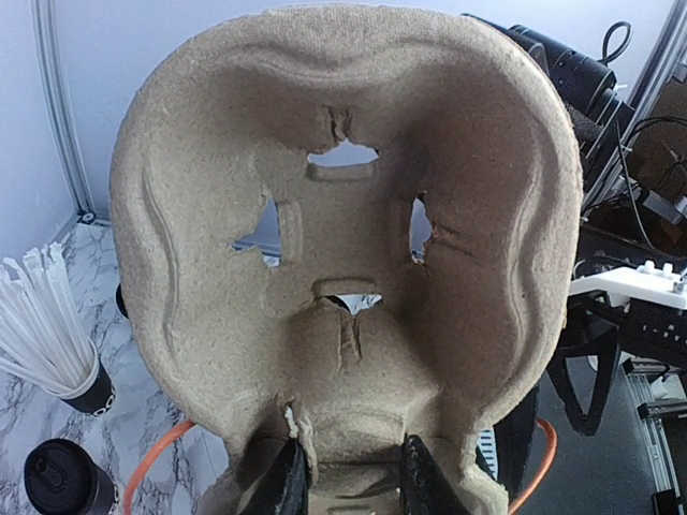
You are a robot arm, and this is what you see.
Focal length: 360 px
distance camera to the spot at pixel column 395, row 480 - 3.5in
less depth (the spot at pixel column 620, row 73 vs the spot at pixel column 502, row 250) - the spot at pixel column 502, row 250
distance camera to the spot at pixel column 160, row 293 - 2.9in
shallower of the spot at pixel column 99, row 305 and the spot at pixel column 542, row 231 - the spot at pixel column 542, row 231
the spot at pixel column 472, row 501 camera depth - 3.4in
